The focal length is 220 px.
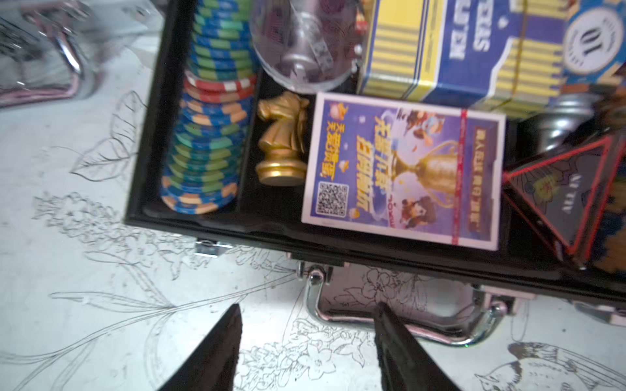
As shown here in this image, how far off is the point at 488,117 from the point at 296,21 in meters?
0.105

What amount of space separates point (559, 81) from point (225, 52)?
0.166m

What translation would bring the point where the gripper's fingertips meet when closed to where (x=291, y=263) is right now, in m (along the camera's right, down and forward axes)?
(-0.011, -0.008, 0.046)

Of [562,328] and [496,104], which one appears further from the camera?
[562,328]

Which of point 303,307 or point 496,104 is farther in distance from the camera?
point 303,307

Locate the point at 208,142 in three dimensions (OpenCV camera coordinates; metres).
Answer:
(-0.051, -0.024, 0.114)

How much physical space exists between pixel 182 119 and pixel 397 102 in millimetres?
112

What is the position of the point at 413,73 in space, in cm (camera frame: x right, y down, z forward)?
(5.0, -5.2, 10.4)

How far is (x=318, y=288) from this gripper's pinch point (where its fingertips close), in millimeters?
28

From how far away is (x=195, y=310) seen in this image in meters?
0.141

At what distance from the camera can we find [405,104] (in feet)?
0.338

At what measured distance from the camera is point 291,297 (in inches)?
5.50

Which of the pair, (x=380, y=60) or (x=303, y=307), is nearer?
(x=380, y=60)

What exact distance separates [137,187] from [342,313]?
0.437ft

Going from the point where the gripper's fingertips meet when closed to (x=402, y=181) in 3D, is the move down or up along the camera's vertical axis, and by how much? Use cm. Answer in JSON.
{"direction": "up", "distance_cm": 5.5}

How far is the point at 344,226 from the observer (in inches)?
3.97

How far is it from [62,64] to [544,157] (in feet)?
1.006

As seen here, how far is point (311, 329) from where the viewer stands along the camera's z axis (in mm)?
138

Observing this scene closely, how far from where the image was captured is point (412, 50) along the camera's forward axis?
0.341 feet

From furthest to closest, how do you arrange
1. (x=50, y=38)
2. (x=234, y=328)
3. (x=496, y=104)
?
(x=50, y=38), (x=496, y=104), (x=234, y=328)

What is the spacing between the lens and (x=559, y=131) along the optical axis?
11.6 centimetres

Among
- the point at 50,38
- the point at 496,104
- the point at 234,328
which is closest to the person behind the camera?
the point at 234,328

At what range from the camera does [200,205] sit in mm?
111

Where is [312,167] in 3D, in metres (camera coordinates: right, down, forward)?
(0.003, -0.011, 0.102)

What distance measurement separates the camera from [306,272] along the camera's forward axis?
0.395 feet

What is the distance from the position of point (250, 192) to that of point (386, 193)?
0.072 metres

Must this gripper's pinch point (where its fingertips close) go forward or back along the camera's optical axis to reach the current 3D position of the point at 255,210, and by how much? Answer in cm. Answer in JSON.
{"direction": "forward", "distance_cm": 2.5}
